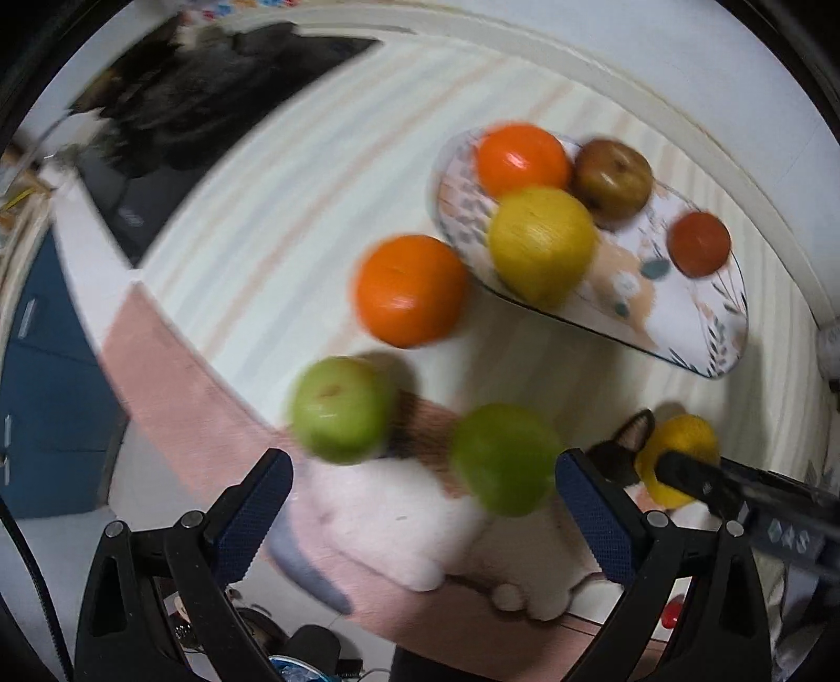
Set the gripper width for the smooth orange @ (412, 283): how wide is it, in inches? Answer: about 2.2in
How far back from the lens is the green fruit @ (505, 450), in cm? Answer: about 13.6cm
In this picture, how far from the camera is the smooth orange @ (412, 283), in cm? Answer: about 15.1cm
